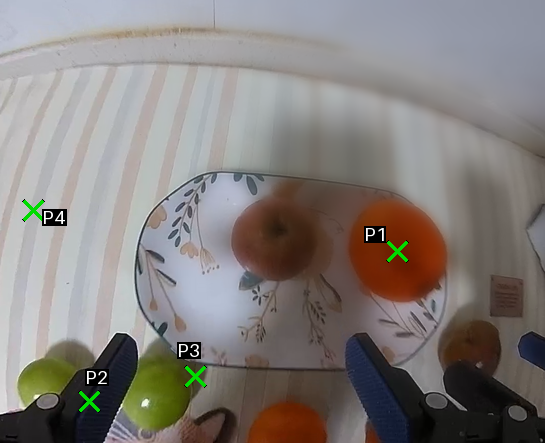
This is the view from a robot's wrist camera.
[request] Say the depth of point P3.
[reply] about 0.240 meters
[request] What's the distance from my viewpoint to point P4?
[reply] about 0.257 meters
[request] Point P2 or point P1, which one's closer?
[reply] point P2
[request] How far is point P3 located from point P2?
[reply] about 0.194 meters
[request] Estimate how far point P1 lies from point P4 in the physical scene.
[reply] about 0.343 meters
